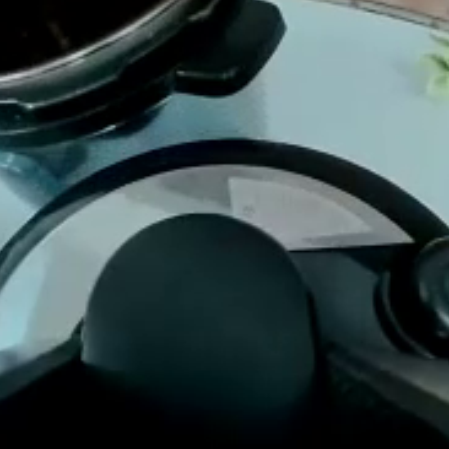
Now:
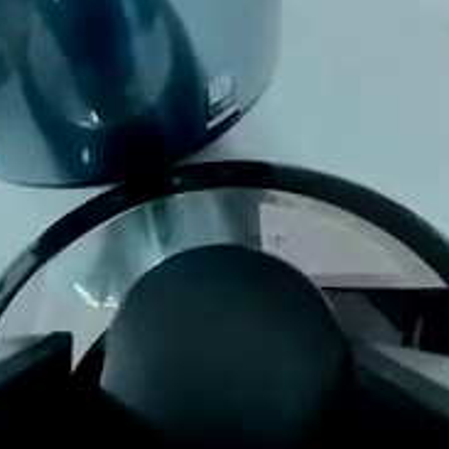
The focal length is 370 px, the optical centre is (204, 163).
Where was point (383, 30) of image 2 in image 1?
[336, 79]
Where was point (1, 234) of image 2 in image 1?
hidden
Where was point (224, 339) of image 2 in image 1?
moved
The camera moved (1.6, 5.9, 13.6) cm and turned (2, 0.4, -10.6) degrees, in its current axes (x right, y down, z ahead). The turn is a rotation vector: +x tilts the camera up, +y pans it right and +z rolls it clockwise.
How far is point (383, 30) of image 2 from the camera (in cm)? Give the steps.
Same point in image 1: (336, 79)
Lens distortion: too large to triangulate
Depth by eye ~ 29.2 cm
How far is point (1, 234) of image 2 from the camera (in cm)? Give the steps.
Same point in image 1: hidden, so can't triangulate
Depth by eye ~ 19.4 cm
